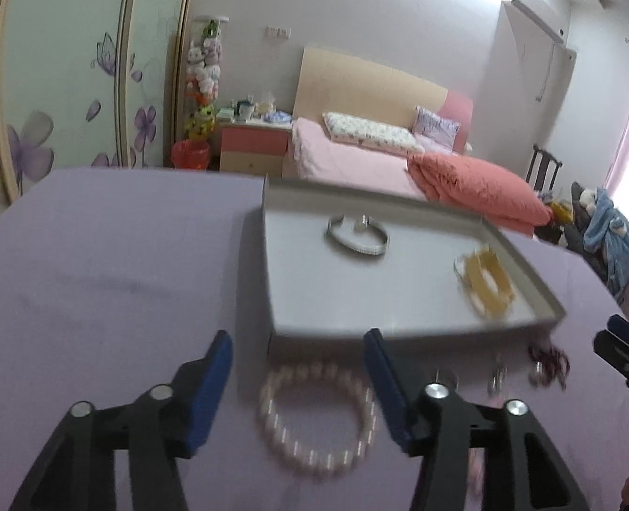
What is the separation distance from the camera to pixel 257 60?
66.04 inches

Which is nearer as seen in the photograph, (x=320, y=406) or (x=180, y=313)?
(x=320, y=406)

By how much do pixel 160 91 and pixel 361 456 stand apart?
2.00 metres

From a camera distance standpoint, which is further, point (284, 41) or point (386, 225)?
point (284, 41)

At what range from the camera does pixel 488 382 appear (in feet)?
0.61

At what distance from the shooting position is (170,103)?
1.66 m

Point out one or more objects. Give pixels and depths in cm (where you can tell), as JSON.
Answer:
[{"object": "pale pearl bracelet", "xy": [317, 422]}, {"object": "gold bracelet", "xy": [487, 283]}, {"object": "silver bangle", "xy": [357, 239]}, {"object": "grey tray", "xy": [301, 297], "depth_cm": 22.0}]

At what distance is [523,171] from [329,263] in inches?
129.29

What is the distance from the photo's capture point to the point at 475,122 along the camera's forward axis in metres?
2.11

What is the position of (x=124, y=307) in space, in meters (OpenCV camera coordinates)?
(-0.136, 0.036, 0.174)

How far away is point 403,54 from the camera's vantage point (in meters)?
1.74

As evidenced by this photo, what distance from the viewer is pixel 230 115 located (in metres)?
1.70

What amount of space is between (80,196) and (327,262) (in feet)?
1.03

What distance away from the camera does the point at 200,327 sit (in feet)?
0.59

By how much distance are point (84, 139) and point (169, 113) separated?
41.81 inches

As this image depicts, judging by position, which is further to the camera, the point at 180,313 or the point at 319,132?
the point at 319,132

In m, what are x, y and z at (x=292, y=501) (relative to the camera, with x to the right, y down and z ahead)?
(-0.009, 0.123, 0.106)

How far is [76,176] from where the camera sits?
30.4cm
